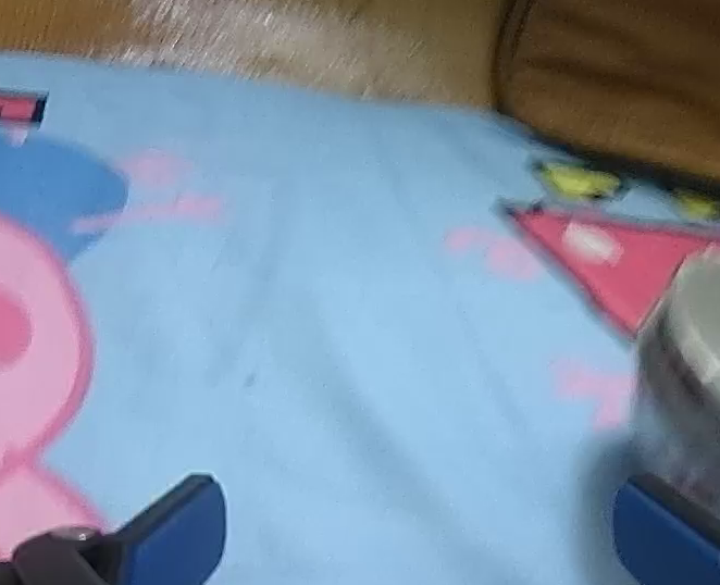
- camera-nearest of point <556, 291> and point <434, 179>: point <556, 291>
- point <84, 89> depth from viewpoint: 0.331 m
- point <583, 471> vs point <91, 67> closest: point <583, 471>
